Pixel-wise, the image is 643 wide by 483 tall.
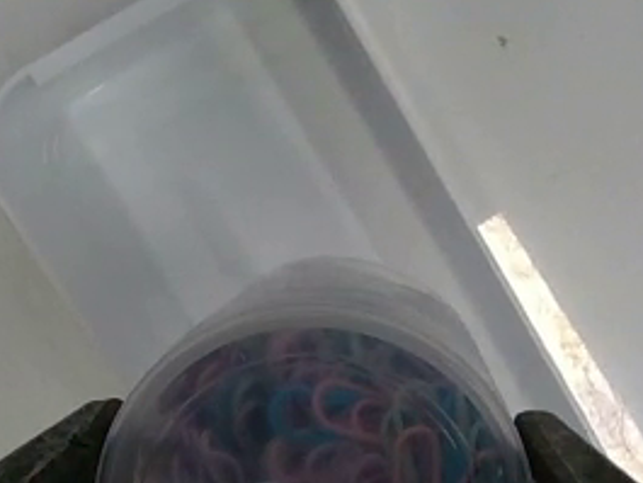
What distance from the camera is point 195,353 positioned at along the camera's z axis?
12.5cm

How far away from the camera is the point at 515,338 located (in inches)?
9.24

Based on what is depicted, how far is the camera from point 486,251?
23.3 cm

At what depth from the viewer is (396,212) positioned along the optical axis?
0.233 meters

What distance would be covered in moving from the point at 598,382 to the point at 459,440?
0.122 metres

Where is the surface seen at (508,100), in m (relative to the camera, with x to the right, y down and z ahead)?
(0.045, -0.033, 0.230)

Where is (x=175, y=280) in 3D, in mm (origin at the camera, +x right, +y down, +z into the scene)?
(-35, 10, 235)

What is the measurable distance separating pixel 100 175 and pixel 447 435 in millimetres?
136

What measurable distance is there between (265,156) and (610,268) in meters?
0.089

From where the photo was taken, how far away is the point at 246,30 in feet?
0.756

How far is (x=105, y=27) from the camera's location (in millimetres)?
192

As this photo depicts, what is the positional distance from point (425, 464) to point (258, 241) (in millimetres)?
118

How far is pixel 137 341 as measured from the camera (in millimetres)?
236

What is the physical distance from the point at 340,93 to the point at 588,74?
2.34 inches

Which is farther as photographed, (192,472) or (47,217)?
(47,217)

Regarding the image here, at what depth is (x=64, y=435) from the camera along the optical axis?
0.417ft

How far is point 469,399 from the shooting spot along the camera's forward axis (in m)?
0.124

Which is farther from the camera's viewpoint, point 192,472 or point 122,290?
point 122,290

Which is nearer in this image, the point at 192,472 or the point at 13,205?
the point at 192,472

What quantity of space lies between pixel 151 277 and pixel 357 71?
0.231 ft

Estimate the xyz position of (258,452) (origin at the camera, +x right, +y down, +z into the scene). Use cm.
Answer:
(-0.8, 2.8, 12.4)
